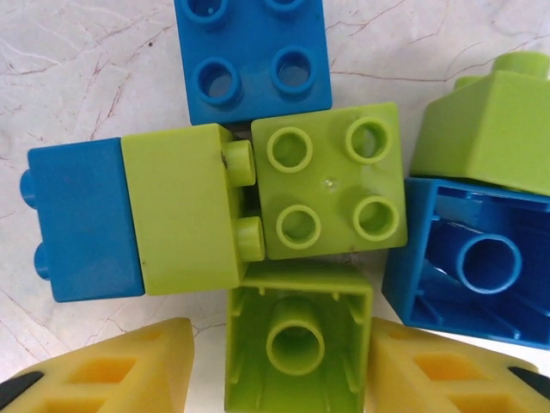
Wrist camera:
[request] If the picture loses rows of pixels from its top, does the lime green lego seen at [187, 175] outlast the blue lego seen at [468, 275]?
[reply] no
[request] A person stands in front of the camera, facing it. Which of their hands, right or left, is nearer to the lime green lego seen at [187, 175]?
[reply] right
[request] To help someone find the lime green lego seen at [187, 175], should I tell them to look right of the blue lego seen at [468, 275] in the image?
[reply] no
